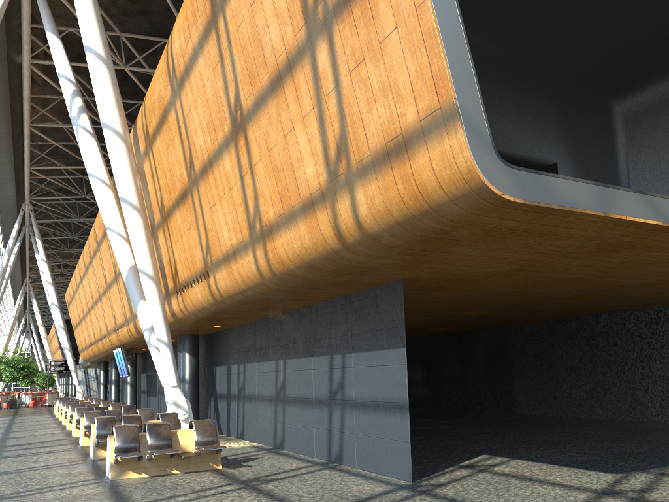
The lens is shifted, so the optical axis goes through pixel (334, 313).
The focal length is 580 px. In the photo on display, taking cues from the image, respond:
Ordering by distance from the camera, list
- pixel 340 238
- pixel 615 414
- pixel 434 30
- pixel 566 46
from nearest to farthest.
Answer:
pixel 434 30, pixel 340 238, pixel 566 46, pixel 615 414

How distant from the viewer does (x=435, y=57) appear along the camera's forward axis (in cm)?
483

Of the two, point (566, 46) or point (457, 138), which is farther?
point (566, 46)

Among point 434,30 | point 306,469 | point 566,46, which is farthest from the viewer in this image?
point 566,46

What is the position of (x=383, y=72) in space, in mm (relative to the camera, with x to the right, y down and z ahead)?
(467, -2282, 5449)

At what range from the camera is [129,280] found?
15.8 meters

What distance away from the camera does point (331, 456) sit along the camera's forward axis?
421 inches

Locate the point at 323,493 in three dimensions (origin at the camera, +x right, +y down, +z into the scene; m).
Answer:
(-0.15, 2.47, 7.93)

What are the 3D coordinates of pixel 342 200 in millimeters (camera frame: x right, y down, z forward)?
(86, -1293, 6581)

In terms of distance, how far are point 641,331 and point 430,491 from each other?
11700 millimetres

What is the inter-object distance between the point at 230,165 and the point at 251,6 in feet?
7.99

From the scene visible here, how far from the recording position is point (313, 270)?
8089 mm

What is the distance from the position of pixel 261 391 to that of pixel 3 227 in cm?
4089

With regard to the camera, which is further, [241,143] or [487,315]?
[487,315]

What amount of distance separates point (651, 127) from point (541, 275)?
8.85 meters

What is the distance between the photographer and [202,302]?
1234cm

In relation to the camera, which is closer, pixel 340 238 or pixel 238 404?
pixel 340 238

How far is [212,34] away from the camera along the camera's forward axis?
8619 mm

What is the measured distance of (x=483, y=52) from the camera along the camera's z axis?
12.6 m

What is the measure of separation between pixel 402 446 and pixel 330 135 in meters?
4.69

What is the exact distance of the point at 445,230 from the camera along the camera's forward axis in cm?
589

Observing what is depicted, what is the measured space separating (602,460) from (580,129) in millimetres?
8738

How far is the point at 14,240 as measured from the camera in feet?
133
